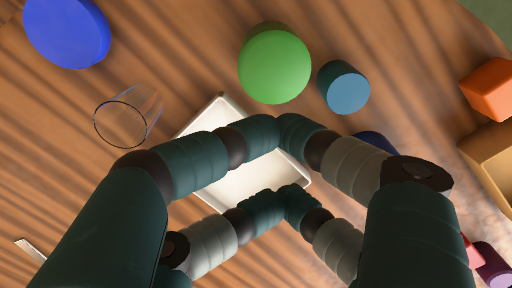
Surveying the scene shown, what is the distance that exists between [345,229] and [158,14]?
1.260ft

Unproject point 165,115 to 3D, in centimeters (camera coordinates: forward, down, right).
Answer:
(45.4, -4.7, -14.8)

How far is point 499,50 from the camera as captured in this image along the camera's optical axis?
0.406 meters

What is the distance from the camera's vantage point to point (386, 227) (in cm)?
5.9

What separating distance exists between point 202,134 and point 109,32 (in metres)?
0.379

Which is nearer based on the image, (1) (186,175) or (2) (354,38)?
(1) (186,175)

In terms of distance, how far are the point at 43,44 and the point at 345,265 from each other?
451 mm

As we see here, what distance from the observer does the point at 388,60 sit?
0.410 meters

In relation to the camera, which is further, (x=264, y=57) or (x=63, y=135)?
(x=63, y=135)

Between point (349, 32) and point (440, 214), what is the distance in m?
0.384

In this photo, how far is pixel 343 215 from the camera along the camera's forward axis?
1.835 feet

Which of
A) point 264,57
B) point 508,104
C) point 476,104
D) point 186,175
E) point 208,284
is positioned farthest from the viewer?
point 208,284

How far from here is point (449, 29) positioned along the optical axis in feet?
1.275

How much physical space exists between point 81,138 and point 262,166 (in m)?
0.315

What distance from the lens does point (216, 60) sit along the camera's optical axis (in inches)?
16.16

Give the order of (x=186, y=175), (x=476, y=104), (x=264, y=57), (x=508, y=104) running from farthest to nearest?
(x=476, y=104) > (x=508, y=104) > (x=264, y=57) > (x=186, y=175)

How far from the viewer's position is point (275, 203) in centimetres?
12.1

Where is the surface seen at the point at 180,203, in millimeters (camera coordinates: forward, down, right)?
(545, 117, -148)

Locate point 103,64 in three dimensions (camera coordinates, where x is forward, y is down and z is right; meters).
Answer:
(0.414, -0.118, -0.227)

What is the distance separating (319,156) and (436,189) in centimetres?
3.5

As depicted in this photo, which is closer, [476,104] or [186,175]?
[186,175]

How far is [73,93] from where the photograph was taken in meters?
0.436

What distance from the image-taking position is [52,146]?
19.03 inches
